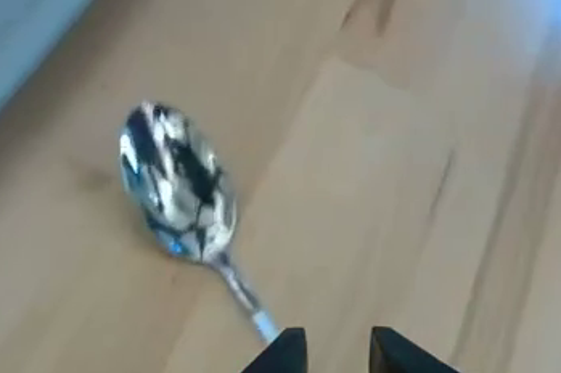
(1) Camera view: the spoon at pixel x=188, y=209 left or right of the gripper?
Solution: Left
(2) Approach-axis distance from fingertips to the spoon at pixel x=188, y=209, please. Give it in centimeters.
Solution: 7.3 centimeters
